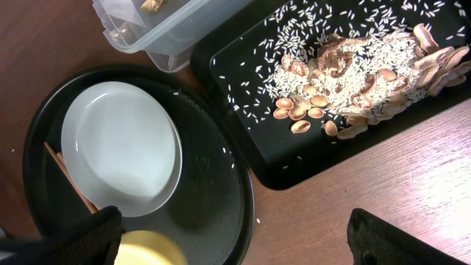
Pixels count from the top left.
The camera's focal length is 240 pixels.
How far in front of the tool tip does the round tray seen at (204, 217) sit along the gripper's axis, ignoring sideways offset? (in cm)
roughly 18.0 cm

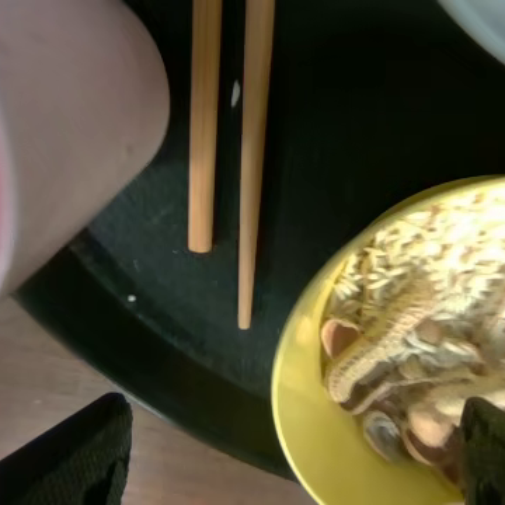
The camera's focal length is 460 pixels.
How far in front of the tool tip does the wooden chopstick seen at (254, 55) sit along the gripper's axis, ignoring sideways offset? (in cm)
roughly 6.9 cm

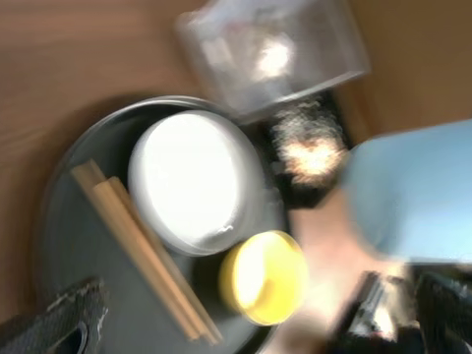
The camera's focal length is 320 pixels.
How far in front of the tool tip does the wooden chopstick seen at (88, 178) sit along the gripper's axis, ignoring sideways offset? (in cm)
roughly 23.1 cm

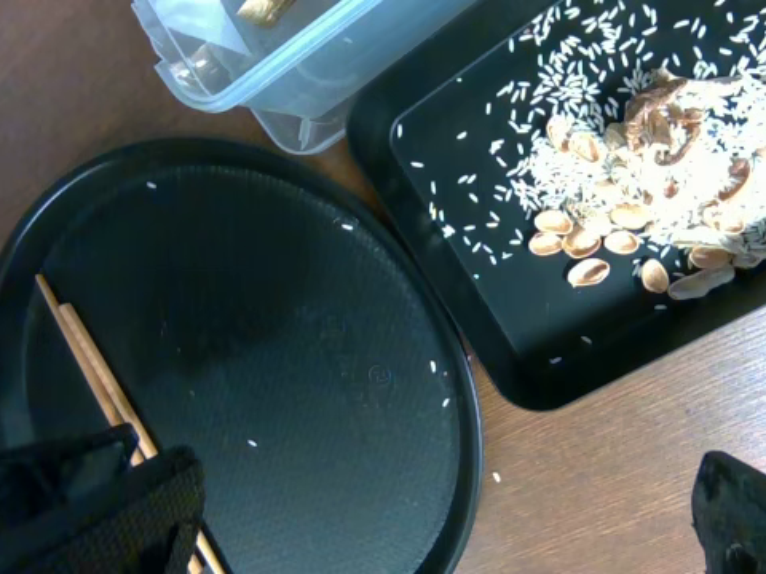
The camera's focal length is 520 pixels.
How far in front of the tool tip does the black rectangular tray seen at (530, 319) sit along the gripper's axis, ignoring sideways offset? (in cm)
roughly 18.9 cm

